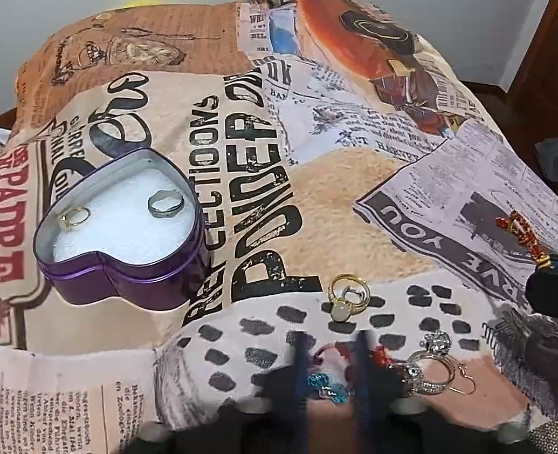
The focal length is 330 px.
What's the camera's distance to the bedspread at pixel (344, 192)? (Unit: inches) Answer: 7.5
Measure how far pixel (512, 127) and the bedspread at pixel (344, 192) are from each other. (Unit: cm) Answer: 193.3
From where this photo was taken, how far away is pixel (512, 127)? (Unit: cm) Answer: 151.0
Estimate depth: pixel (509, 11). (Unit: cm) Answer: 125.7
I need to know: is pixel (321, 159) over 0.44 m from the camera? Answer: nope
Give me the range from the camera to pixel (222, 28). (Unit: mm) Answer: 552
